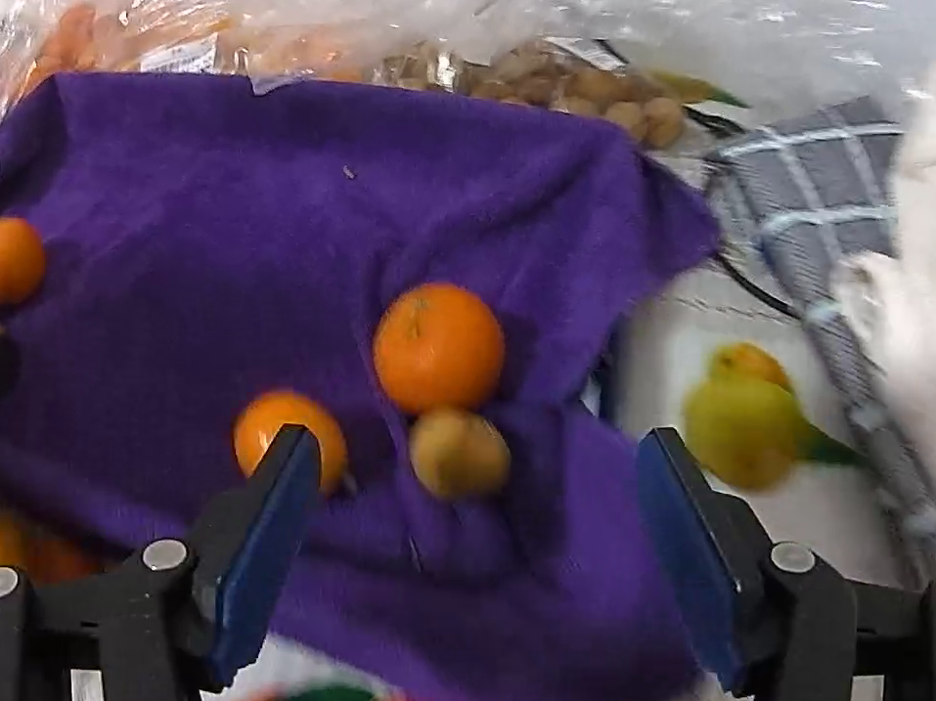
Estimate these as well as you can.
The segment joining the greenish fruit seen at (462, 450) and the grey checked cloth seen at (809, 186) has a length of 18.3 centimeters.
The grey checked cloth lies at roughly 22.8 centimeters from the camera.
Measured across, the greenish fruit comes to 2.9 centimeters.
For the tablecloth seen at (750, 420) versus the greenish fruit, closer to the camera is the greenish fruit.
